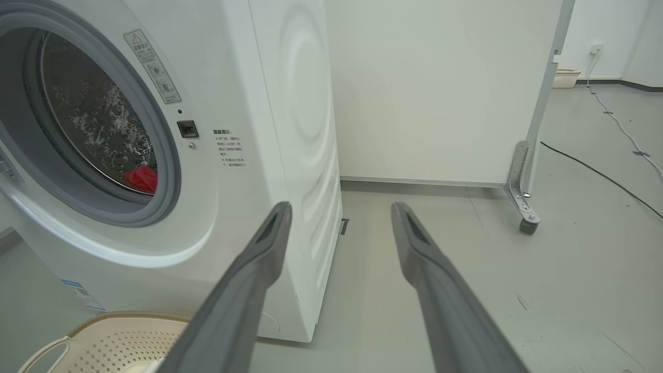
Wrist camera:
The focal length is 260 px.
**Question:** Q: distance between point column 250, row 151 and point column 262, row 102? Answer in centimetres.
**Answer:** 5.9 centimetres

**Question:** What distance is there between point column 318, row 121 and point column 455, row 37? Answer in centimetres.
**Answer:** 52.3 centimetres

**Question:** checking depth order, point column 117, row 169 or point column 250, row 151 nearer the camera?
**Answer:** point column 250, row 151

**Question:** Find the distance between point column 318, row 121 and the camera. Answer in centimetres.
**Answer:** 54.1 centimetres

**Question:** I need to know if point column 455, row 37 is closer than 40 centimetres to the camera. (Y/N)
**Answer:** N

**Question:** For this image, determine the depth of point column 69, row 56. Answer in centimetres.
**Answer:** 34.9 centimetres

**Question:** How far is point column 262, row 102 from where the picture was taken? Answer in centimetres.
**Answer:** 29.4 centimetres

